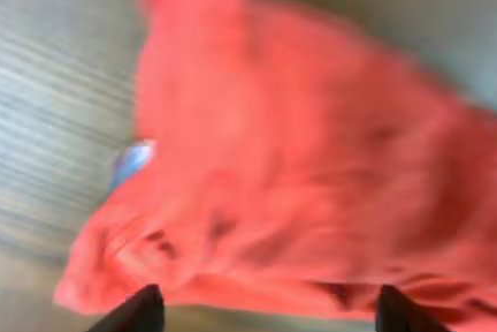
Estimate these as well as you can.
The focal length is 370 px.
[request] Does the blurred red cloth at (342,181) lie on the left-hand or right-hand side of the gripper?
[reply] right
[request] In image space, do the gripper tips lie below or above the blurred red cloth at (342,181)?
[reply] below
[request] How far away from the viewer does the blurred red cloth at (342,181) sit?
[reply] 193 mm
